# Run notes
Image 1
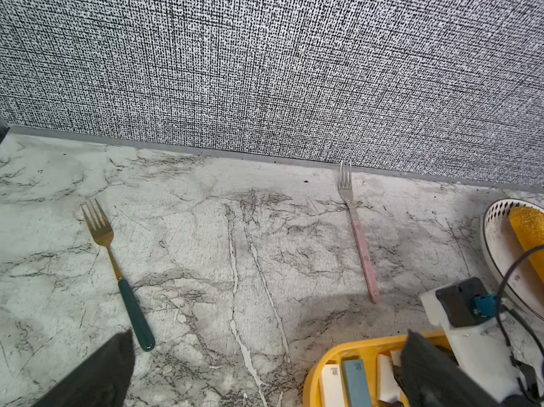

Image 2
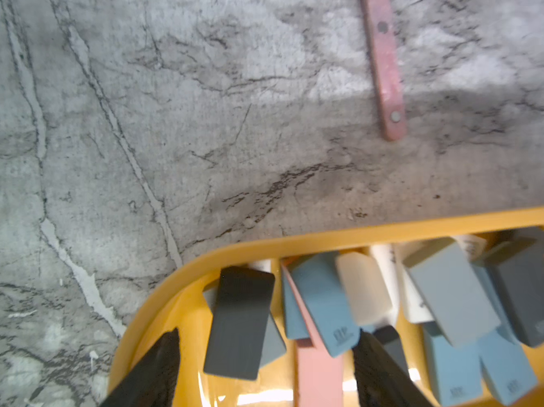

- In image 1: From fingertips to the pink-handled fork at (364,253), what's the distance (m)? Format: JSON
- {"value_m": 0.342}
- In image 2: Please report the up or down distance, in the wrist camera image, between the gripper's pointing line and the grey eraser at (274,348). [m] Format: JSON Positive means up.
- {"up_m": -0.029}
